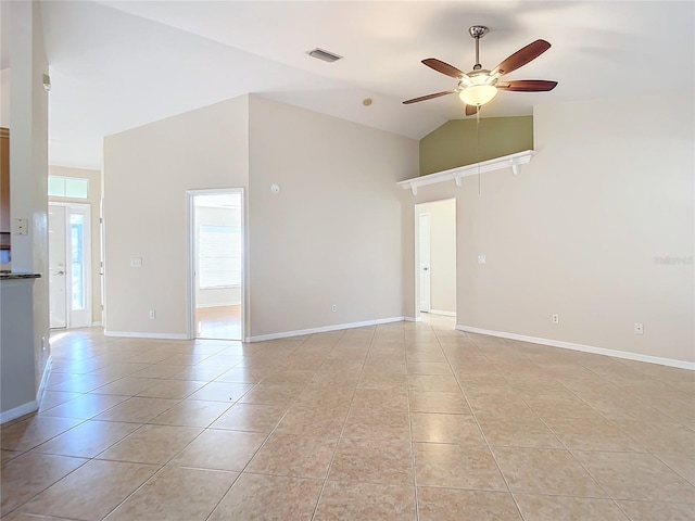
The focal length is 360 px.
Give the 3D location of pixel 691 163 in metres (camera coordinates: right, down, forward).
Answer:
(3.50, -0.99, 3.70)

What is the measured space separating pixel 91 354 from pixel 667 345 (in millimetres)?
6564

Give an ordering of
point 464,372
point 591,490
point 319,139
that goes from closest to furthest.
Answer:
point 591,490 → point 464,372 → point 319,139

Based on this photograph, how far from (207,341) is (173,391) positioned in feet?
6.37

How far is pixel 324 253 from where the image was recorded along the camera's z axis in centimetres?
568

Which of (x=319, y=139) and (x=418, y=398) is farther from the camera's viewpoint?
(x=319, y=139)

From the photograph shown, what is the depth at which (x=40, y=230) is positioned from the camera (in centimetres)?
313

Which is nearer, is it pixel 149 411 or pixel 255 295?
pixel 149 411

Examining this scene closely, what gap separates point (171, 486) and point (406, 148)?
20.4 ft

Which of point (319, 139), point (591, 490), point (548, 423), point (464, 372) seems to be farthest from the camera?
point (319, 139)

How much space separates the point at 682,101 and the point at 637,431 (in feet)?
11.3

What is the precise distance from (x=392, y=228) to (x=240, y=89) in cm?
329

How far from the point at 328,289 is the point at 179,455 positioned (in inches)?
147

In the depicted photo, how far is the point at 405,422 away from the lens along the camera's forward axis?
8.33 ft

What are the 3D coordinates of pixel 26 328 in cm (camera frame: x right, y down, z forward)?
(-236, 50, 267)

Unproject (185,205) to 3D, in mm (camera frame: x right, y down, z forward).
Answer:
(-2306, -779, 5156)

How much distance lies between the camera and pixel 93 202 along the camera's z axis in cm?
653

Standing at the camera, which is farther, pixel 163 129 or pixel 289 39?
pixel 163 129

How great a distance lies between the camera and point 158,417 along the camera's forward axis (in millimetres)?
2645

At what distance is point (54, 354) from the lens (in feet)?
14.7

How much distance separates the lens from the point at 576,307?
4.52 metres

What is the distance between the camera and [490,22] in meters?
3.07

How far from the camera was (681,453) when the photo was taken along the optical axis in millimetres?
2123
